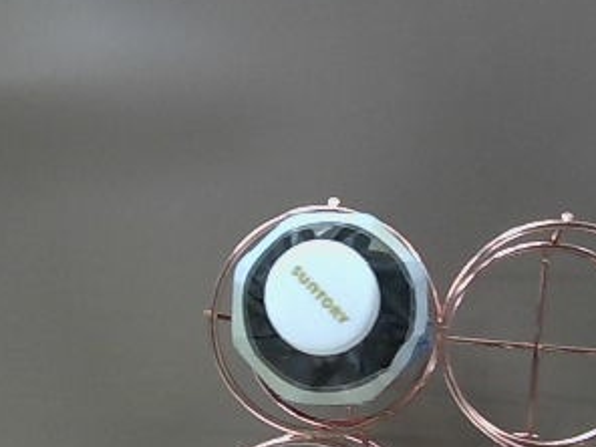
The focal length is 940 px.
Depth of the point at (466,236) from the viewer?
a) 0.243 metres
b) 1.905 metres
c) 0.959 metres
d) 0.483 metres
d
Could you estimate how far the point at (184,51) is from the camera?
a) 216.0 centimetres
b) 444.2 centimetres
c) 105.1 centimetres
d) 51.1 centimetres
d
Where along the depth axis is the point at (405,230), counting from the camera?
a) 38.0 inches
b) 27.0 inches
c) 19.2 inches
c
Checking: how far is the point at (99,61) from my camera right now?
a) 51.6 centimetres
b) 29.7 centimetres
a
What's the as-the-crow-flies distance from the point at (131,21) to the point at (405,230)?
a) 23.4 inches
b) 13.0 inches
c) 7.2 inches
c
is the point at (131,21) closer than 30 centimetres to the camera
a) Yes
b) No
b
